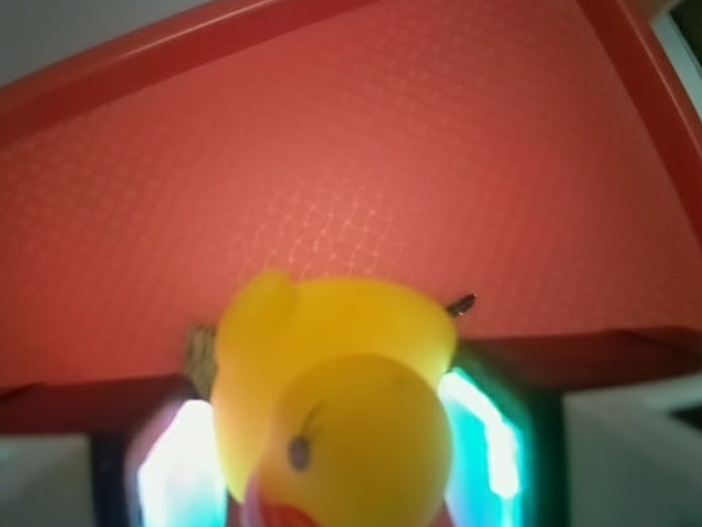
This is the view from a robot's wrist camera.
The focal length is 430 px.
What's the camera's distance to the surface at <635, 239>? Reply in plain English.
The surface at <635, 239> sits 7.9 in from the camera.
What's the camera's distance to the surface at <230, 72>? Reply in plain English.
The surface at <230, 72> sits 7.6 in from the camera.
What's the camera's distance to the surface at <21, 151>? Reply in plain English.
The surface at <21, 151> sits 7.2 in from the camera.
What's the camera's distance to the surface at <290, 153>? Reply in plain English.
The surface at <290, 153> sits 7.5 in from the camera.
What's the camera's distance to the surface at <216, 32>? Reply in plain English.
The surface at <216, 32> sits 7.5 in from the camera.
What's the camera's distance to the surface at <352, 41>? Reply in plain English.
The surface at <352, 41> sits 7.8 in from the camera.
